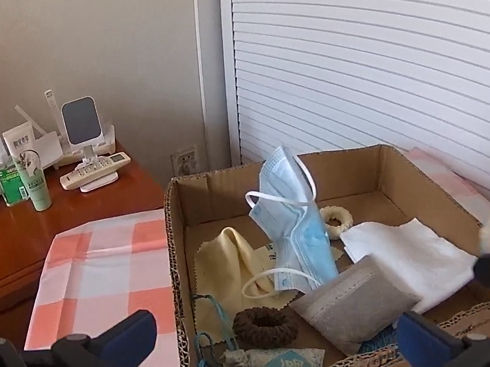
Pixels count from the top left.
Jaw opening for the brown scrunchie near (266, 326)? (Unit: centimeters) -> 4.7 centimeters
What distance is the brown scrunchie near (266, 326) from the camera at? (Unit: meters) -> 0.277 meters
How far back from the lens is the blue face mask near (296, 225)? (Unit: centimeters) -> 32.8 centimeters
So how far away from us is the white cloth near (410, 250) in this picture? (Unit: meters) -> 0.330 meters
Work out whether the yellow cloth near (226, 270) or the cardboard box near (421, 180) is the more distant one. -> the cardboard box
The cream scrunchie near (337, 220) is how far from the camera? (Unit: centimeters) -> 39.7 centimeters
